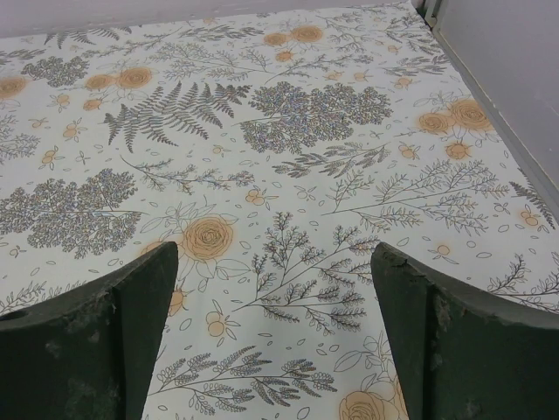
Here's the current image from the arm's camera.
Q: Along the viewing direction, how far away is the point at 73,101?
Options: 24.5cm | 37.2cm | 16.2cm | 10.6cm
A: 37.2cm
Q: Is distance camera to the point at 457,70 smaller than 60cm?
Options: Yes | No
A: Yes
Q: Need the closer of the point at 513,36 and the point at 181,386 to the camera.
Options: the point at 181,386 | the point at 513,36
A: the point at 181,386
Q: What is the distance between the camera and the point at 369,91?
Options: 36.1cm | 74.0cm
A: 36.1cm
